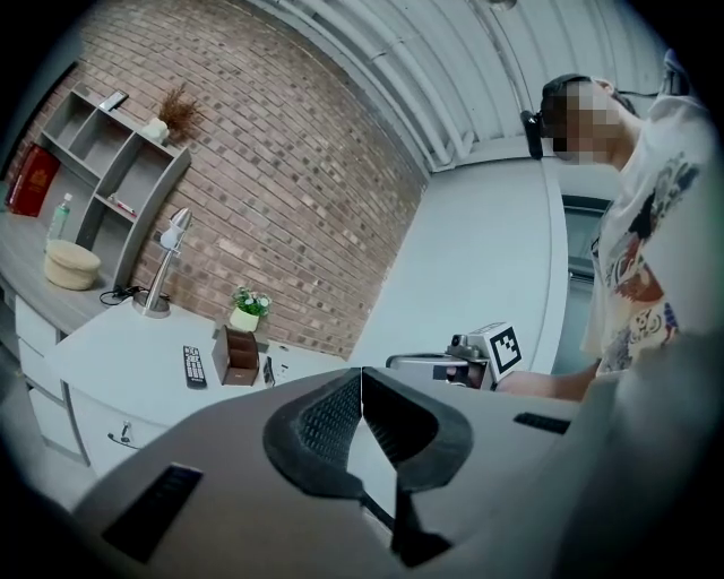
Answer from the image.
Which sits closer to the camera, the spot at pixel (455,360) or the spot at pixel (515,266), in this frame? -> the spot at pixel (455,360)
what depth is the spot at pixel (351,148) at -> 942 millimeters
Please report the distance between the lens and the spot at pixel (385,138). -> 1102 millimeters
depth of the spot at pixel (377,297) -> 1352 millimeters
Estimate the real-world distance between the spot at pixel (351,148) and the spot at pixel (515,266). -> 1272 millimeters
